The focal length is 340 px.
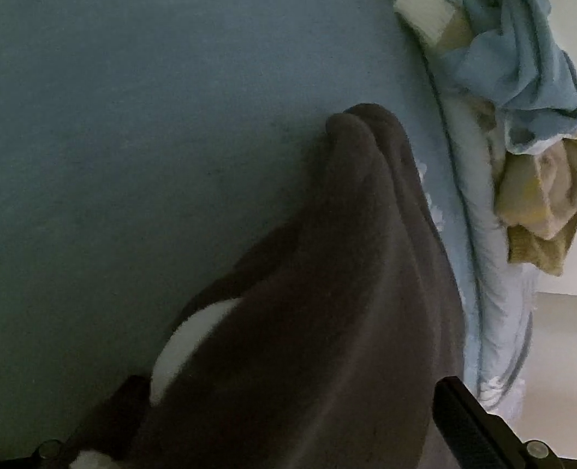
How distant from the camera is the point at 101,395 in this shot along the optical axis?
80mm

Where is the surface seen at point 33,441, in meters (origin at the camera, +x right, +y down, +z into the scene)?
(-0.075, 0.057, 0.061)

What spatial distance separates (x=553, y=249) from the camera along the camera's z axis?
0.33 m

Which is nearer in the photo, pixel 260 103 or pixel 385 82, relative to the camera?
pixel 260 103

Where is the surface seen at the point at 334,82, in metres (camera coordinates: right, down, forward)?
(0.024, -0.082, 0.167)

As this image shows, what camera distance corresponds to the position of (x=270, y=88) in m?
0.13

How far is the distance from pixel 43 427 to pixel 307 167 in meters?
0.14

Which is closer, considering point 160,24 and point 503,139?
point 160,24

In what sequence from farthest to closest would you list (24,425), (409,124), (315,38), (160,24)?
1. (409,124)
2. (315,38)
3. (160,24)
4. (24,425)

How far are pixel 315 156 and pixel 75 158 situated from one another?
104mm

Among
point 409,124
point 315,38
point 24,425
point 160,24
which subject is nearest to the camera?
point 24,425

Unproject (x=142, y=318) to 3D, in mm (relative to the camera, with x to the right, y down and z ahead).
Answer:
(-45, 25, 93)

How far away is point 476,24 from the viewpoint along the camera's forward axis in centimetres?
22.4

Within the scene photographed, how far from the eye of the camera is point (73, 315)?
0.253ft

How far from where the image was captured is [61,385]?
0.235 ft

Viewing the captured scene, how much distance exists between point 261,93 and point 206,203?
0.176 feet

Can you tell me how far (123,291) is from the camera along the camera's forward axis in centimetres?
8.9

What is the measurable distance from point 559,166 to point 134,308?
49.2cm

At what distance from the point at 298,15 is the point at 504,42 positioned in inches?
6.66

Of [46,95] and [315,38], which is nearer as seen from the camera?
[46,95]

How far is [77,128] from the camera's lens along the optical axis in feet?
0.26

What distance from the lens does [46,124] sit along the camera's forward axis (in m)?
0.07

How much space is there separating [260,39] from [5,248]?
0.407 ft
